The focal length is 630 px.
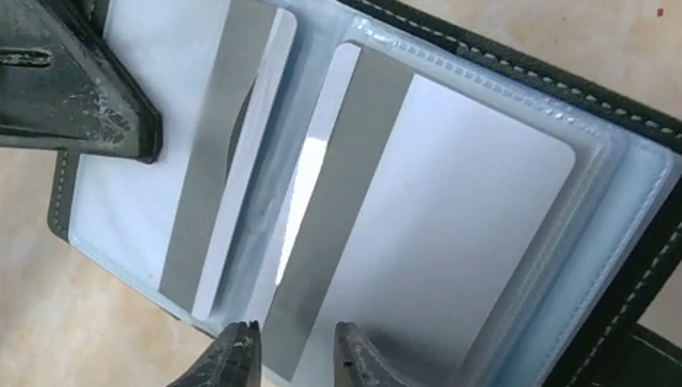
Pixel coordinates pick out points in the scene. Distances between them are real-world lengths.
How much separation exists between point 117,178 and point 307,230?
0.060m

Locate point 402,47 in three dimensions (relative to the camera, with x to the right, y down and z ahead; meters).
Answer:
(0.013, -0.032, 0.144)

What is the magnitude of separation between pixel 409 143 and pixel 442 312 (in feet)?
0.126

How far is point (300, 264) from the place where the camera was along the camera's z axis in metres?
0.157

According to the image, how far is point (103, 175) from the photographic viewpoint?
0.583ft

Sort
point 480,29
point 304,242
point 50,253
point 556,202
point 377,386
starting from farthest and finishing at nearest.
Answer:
1. point 50,253
2. point 480,29
3. point 304,242
4. point 556,202
5. point 377,386

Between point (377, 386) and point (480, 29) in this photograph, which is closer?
point (377, 386)

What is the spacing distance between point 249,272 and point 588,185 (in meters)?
0.086

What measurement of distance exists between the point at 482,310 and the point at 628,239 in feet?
0.107

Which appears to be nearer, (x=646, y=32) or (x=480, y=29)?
(x=646, y=32)

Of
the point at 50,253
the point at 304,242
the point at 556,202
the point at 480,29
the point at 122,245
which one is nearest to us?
the point at 556,202

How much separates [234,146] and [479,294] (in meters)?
0.070

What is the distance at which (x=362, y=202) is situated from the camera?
148 mm

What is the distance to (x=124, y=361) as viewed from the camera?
1.105 ft

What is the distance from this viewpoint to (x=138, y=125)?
161mm

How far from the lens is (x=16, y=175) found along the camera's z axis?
0.480 metres

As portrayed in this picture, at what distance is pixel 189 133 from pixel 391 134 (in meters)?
0.054

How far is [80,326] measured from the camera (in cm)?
37.0

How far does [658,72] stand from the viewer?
23.1 cm

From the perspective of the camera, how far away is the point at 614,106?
0.407 ft

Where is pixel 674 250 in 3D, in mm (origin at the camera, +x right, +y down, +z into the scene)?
(64, 11, 122)

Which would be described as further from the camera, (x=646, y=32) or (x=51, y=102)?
(x=646, y=32)

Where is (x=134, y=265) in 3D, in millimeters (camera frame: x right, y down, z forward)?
(-60, 21, 180)
